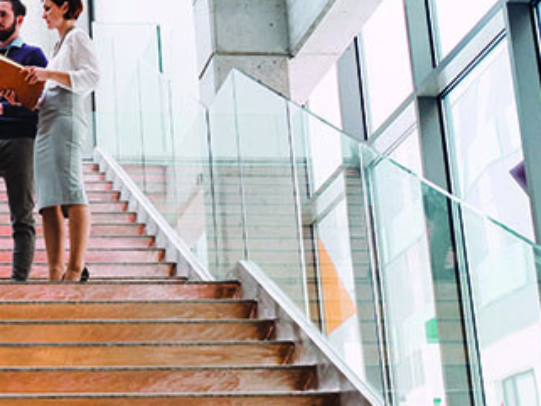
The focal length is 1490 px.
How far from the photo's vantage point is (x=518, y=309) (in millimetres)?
5160

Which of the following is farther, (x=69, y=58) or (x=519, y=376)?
(x=69, y=58)

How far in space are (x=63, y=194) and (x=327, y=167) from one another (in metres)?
1.47

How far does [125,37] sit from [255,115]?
4547 mm

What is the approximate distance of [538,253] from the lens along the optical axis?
4984 mm

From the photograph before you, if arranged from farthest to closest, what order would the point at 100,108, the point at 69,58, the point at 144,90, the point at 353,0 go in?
1. the point at 100,108
2. the point at 144,90
3. the point at 353,0
4. the point at 69,58

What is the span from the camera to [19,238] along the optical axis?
8.02m

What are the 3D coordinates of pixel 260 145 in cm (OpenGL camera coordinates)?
(-5, 31, -797)

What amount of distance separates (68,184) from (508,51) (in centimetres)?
329

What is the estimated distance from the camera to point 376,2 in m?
9.44

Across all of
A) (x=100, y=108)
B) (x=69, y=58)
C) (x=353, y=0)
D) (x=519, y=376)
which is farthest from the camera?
(x=100, y=108)

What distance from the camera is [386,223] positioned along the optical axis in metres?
6.29

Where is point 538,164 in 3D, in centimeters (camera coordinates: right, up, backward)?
(159, 24, -906)

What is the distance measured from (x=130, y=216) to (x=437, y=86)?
2428 millimetres

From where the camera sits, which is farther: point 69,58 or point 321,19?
point 321,19

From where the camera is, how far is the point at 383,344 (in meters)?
6.27

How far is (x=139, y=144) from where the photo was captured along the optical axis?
11.2 meters

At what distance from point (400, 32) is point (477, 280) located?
20.8ft

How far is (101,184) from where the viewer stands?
1226 cm

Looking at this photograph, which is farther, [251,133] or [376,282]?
[251,133]

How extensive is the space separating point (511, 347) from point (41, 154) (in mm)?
3301

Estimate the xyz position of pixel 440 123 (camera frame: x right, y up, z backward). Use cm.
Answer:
(123, 58, -1097)

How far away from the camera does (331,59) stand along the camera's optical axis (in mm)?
10417
